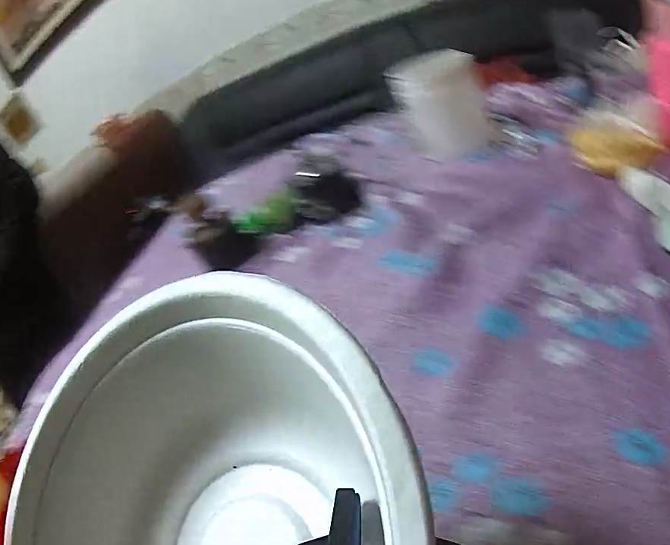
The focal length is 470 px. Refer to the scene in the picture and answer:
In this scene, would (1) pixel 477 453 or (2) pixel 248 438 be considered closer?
(2) pixel 248 438

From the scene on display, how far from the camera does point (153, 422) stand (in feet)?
0.496

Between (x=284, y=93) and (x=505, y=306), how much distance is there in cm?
144.1

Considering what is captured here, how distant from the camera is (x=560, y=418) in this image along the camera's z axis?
0.672 ft

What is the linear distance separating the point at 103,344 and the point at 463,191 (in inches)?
13.70

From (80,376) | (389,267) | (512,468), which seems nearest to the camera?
(80,376)

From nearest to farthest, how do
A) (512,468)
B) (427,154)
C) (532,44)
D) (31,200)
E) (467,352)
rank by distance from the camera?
(512,468)
(467,352)
(427,154)
(31,200)
(532,44)

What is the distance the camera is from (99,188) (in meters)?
1.529

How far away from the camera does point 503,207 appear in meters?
0.370

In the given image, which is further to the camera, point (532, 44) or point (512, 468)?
point (532, 44)

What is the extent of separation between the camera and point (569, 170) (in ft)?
1.260

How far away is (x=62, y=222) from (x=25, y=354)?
469 millimetres

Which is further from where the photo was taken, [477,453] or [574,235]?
[574,235]

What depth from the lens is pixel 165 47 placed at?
1.747 meters

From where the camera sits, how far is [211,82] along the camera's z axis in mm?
1823

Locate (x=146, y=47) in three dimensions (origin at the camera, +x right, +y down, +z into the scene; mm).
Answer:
(-820, -1030, 1753)

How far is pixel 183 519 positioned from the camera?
0.482 ft

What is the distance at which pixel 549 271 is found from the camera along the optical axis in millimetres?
289

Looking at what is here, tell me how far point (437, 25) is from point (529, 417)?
1.406m

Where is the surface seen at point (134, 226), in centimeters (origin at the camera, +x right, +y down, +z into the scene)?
(-73.3, -19.9, 160.2)

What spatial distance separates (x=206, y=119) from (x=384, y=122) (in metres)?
1.232

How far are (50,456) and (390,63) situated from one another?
1.469 metres

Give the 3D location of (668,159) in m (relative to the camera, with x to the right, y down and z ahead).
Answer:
(0.286, -0.119, 0.327)
